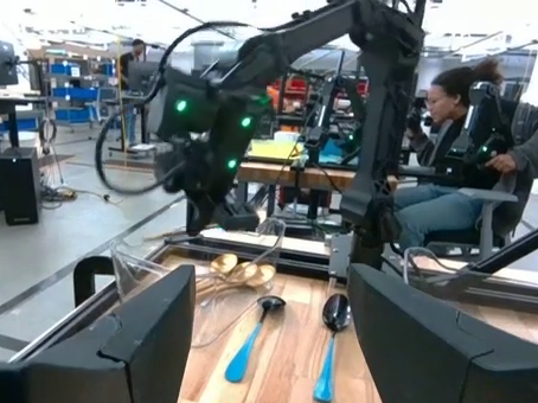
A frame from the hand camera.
<question>lateral delta fingertips to the teal handle near (239, 363)
(in cm)</question>
<answer>left: 1.2cm</answer>
<question>How far forward until the jaws are level with the teal handle near (239, 363) (cm)?</question>
<answer>27.4cm</answer>
